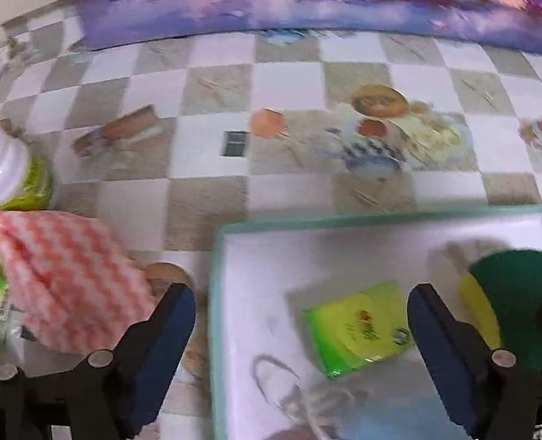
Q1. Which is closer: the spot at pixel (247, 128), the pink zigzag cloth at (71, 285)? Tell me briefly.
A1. It looks like the pink zigzag cloth at (71, 285) is nearer.

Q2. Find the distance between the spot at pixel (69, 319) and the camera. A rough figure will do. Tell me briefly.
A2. Approximately 8 in.

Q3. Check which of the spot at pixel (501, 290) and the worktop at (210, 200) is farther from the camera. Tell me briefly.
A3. The farther one is the worktop at (210, 200).

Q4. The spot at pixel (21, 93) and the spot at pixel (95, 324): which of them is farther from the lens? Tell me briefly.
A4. The spot at pixel (21, 93) is farther.

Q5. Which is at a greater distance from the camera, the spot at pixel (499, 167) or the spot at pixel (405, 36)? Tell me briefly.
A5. My answer is the spot at pixel (405, 36).

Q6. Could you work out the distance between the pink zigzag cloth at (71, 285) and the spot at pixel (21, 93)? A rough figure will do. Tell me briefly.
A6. It's about 12 in.

